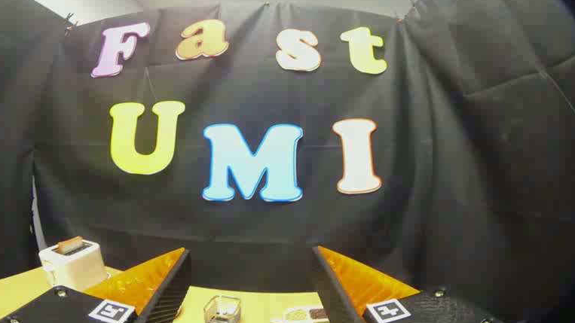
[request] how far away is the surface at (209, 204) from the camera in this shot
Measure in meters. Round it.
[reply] 0.77 m.
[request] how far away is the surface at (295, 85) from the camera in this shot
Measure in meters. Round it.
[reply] 0.82 m.
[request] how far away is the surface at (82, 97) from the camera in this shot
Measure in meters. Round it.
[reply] 0.75 m.
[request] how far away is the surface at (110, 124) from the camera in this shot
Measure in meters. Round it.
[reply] 0.76 m.
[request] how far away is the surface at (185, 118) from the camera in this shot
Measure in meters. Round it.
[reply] 0.78 m.
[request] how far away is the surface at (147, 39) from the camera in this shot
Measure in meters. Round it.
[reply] 0.79 m.
